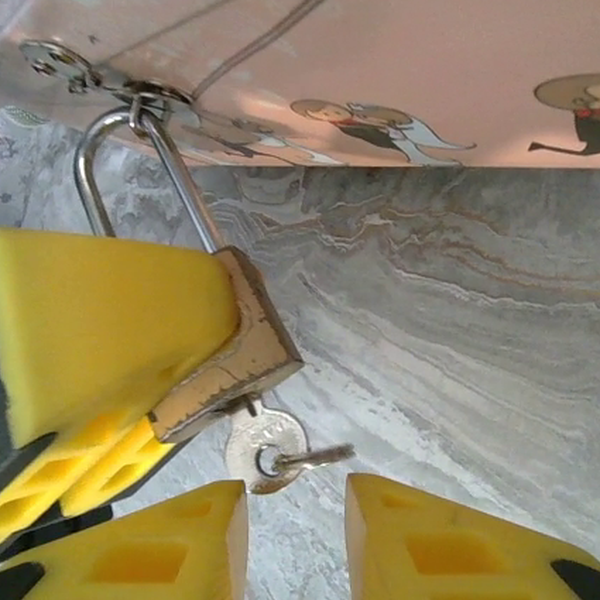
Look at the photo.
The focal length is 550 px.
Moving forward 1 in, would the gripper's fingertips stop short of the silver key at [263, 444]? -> no
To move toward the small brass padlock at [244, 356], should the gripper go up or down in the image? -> up
